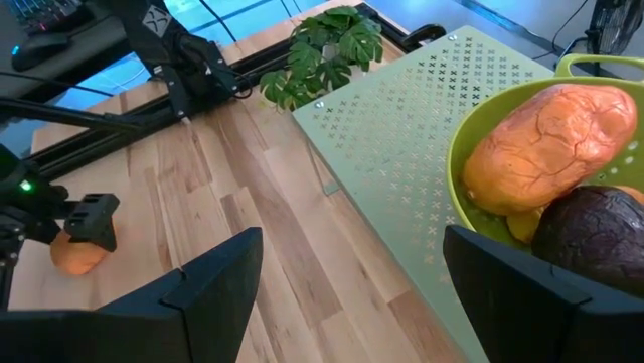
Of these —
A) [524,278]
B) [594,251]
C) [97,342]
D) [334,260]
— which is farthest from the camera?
[334,260]

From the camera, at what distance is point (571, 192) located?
0.17m

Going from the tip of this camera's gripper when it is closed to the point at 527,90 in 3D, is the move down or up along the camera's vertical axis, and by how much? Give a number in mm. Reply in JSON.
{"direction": "up", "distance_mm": 76}

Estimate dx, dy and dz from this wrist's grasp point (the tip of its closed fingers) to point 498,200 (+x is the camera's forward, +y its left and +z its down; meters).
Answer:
(0.066, -0.081, -0.008)

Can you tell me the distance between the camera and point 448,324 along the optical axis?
0.20 meters

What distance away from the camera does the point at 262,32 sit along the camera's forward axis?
737 mm

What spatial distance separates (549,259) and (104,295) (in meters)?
0.50

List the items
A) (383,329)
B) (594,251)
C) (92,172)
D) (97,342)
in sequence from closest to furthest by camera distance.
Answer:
(97,342) < (594,251) < (383,329) < (92,172)

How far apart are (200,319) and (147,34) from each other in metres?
0.56

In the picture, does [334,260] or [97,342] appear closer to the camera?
[97,342]

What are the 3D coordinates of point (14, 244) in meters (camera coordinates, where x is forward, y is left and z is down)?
(0.346, 0.338, 0.068)

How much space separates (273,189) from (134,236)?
21.6 centimetres

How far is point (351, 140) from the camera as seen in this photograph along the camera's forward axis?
303 millimetres

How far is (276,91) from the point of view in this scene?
494mm

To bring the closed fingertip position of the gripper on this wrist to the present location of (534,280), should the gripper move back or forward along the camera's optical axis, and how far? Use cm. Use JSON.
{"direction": "back", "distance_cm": 4.2}

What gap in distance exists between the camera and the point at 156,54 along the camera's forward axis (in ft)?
1.69

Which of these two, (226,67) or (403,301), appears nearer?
(403,301)

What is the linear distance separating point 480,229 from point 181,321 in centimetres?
18.1

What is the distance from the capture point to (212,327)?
0.228 feet

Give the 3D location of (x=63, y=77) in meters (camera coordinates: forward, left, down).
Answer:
(0.713, 0.589, -0.231)

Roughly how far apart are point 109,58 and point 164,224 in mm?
527

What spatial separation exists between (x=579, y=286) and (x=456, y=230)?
0.04 meters

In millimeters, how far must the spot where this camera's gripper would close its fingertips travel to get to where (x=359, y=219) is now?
320

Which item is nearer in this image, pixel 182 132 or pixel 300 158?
pixel 300 158

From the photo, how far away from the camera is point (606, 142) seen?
0.519ft

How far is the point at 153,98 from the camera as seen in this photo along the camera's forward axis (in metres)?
0.67

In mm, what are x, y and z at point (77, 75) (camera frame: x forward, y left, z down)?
(732, 572, -241)
